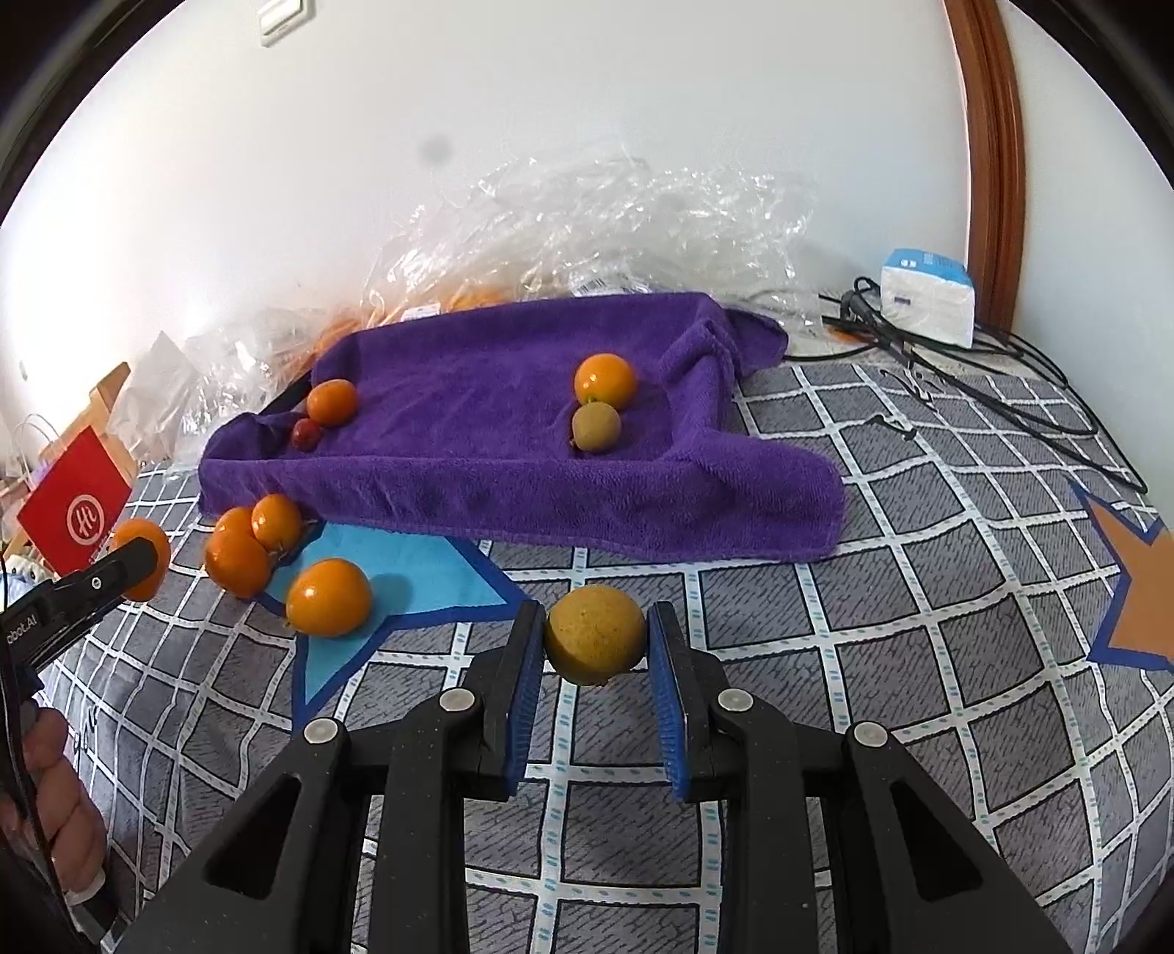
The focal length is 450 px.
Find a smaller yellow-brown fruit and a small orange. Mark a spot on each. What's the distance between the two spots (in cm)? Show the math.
Smaller yellow-brown fruit: at (596, 422), depth ≈ 21.1 cm
Small orange: at (605, 379), depth ≈ 22.9 cm
Gap in the image plane ≈ 2.6 cm
Depth gap = 22.9 − 21.1 = 1.8 cm
Total distance = √(gap in the image plane² + depth gap²) = √(2.6² + 1.8²) = 3.2 cm
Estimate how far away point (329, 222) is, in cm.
41.1
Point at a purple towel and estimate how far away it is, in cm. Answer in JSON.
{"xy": [458, 439], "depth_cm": 24.9}
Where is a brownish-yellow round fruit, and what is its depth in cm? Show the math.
Location: (596, 637)
Edge pixels: (595, 585), (595, 684)
Span in the image = 684 − 585 = 99 px
Actual span ≈ 2.5 cm
Distance from the camera = focal length × actual span / span in the image = 450 × 2.5 / 99 = 11.4 cm
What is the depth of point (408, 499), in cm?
18.9
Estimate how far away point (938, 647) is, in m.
0.12
